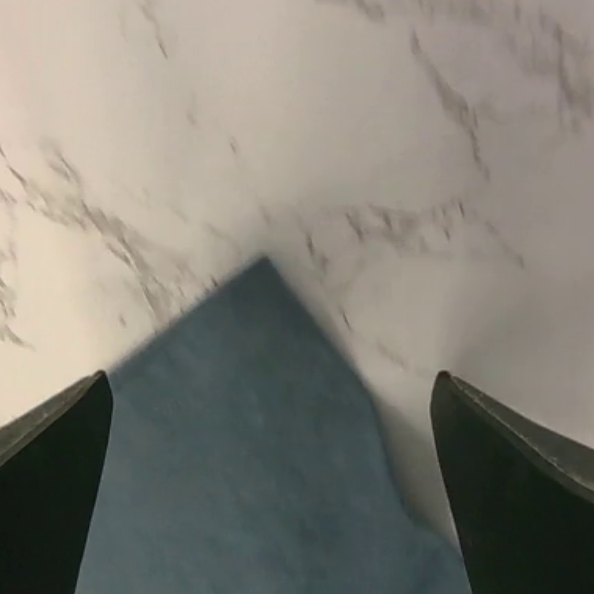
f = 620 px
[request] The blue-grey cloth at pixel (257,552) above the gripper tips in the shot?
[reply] No.
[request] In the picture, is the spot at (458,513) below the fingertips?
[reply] Yes.
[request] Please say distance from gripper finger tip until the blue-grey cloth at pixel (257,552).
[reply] 6.8 centimeters in a straight line.
